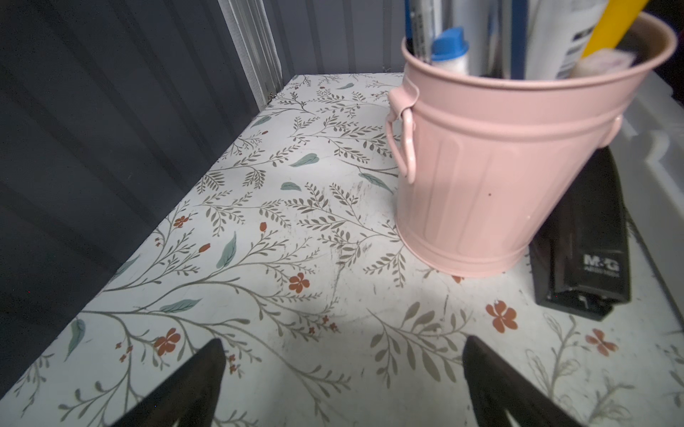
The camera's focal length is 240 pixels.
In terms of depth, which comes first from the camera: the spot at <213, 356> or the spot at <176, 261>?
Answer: The spot at <213, 356>.
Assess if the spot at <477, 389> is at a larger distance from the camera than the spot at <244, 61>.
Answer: No.
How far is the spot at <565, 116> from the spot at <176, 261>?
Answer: 9.9in.
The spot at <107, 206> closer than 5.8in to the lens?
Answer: No.
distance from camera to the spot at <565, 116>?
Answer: 3.1in.
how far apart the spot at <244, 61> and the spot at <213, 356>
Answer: 16.8in.
